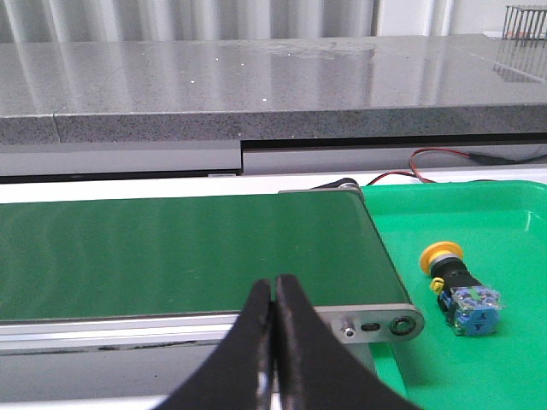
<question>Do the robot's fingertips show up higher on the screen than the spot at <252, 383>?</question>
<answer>Yes.</answer>
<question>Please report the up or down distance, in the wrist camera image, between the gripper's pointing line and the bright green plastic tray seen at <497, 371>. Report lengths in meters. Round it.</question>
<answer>Move 0.15 m down.</answer>
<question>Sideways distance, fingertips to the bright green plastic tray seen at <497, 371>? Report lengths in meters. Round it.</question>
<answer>Looks like 0.15 m to the right.</answer>
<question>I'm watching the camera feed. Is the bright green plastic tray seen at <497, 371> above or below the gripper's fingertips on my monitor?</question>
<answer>In the image, the bright green plastic tray seen at <497, 371> is below the gripper's fingertips.</answer>
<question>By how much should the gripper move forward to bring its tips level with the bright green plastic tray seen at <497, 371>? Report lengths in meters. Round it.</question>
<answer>The bright green plastic tray seen at <497, 371>: 0.14 m.</answer>
